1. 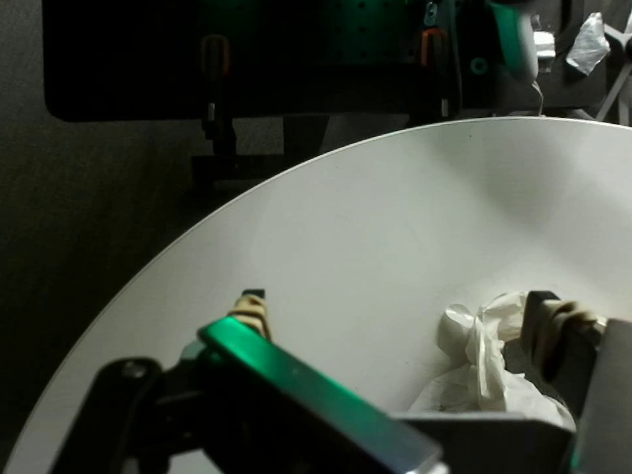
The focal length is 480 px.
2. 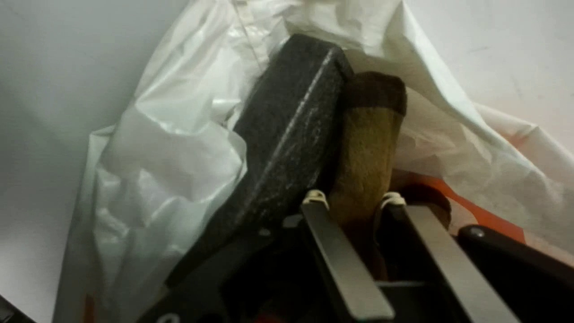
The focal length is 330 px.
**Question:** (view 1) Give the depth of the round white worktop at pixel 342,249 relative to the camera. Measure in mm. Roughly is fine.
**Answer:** 404

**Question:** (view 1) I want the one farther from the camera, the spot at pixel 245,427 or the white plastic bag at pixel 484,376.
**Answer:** white plastic bag at pixel 484,376

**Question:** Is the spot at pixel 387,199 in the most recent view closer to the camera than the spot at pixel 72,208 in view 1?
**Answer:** Yes

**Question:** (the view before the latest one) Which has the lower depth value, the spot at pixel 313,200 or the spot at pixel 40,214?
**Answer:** spot at pixel 313,200

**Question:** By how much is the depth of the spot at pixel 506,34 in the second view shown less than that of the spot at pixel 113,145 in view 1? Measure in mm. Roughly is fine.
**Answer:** 1310

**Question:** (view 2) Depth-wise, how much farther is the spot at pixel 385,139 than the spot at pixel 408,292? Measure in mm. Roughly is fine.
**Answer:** 46

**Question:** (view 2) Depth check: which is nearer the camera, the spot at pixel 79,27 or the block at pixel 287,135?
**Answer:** block at pixel 287,135

